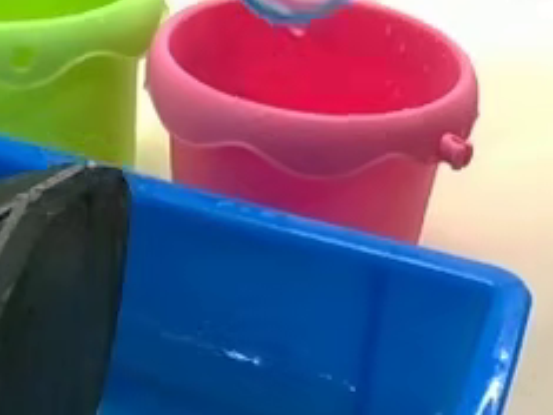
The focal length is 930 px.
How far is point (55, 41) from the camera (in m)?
0.30
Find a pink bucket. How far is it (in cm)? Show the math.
Location: (330, 121)
Edges: (149, 62), (466, 142)
Span in the image = √((466 − 149)² + (142 − 62)²) = 327 px
Physical span ≈ 10.5 cm
Distance = focal length × physical span / span in the image = 930 × 10.5 / 327 = 29.9 cm
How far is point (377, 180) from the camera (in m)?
0.29
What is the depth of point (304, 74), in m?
0.36
